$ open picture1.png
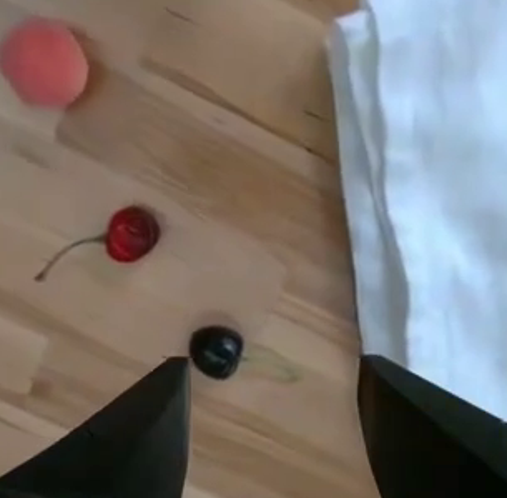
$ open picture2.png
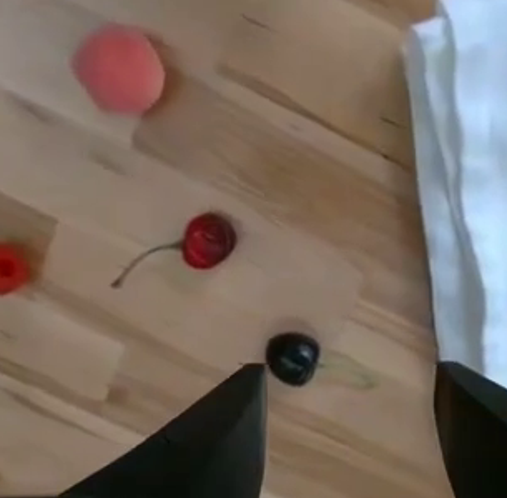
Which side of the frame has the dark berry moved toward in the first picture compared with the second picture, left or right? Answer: left
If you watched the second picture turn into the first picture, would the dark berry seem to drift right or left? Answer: left
